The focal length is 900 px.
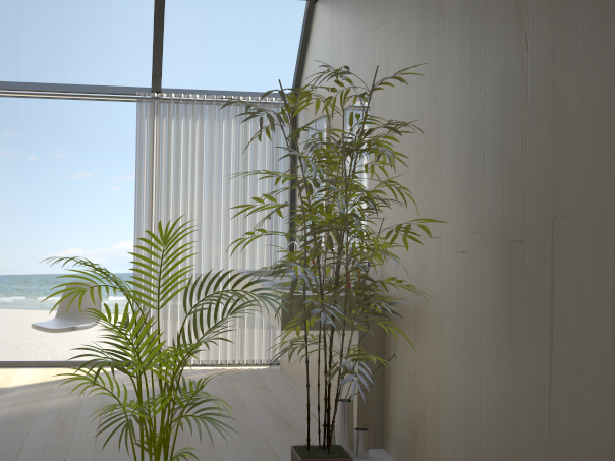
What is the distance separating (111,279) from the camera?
3.14m

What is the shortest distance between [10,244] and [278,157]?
10896 mm

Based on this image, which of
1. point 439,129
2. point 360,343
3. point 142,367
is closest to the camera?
point 142,367

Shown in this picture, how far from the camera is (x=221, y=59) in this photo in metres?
17.1

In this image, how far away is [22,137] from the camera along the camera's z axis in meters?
16.5

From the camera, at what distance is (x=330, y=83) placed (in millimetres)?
5943

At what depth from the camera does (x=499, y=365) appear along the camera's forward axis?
3.17 meters

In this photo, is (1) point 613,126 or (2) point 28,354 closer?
(1) point 613,126

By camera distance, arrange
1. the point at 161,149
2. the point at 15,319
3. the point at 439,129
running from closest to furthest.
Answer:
1. the point at 439,129
2. the point at 161,149
3. the point at 15,319

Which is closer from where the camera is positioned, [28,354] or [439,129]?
[439,129]

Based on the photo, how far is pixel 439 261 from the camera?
3.79m

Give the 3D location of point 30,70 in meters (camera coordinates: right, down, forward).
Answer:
(-5.15, -2.97, 16.52)

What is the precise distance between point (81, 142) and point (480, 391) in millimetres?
14477

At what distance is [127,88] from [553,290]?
190 inches

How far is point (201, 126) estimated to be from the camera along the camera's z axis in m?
6.89

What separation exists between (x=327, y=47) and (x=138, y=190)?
6.07 feet

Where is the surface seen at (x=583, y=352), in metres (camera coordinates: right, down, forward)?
(0.78, 0.35, 2.59)

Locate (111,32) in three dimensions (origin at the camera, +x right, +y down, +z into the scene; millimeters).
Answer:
(-3708, -3756, 16865)

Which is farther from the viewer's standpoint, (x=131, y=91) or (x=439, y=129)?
(x=131, y=91)

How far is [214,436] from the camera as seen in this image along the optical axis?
4767 millimetres

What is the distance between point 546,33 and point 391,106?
1719 mm

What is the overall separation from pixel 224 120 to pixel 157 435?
12.5ft

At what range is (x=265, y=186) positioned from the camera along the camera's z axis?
274 inches
